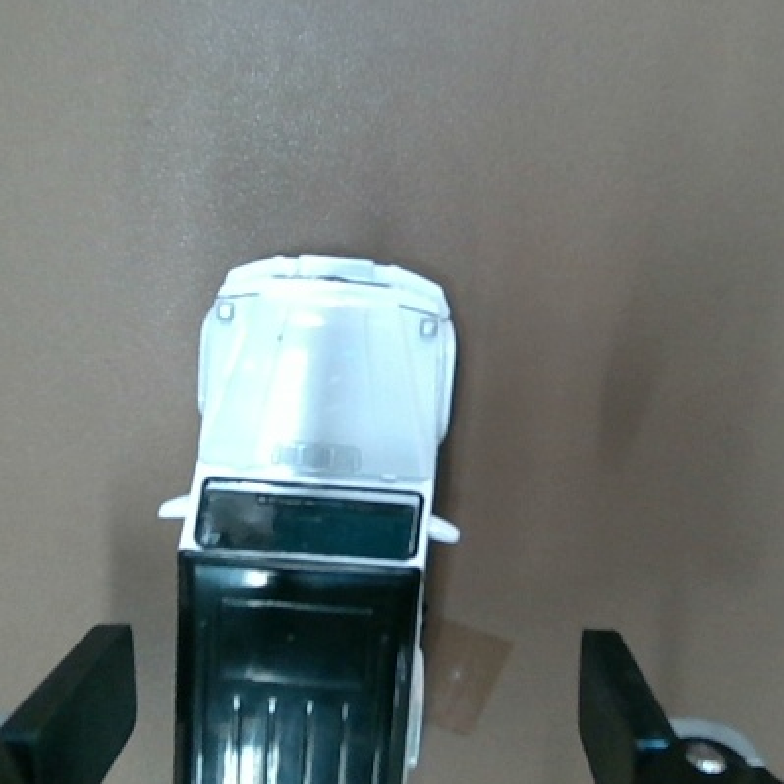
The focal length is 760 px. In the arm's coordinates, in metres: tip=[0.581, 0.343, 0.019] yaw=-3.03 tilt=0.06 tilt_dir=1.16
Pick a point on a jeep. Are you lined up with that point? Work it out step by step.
Jeep: pixel (321, 429)
Where the gripper would land: (363, 649)
Error right in the picture ≈ -0.006 m
Error up in the picture ≈ 0.051 m
Picture right, in the arm's axes = (cos(yaw), sin(yaw)) = (cos(-3.03), sin(-3.03)) = (-0.994, -0.111)
Picture up, in the arm's axes = (-sin(yaw), cos(yaw)) = (0.111, -0.994)
Move = error right × picture right + error up × picture up = -0.006 × (-0.994, -0.111) + 0.051 × (0.111, -0.994) = (0.012, -0.050) m
Target = tip + move = (0.581, 0.343) + (0.012, -0.050) = (0.593, 0.293) m
Distance to move = √(0.012² + (-0.050)²) = 0.051 m
Lined up (within 0.02 m)? 0.051 ≥ 0.02, so no
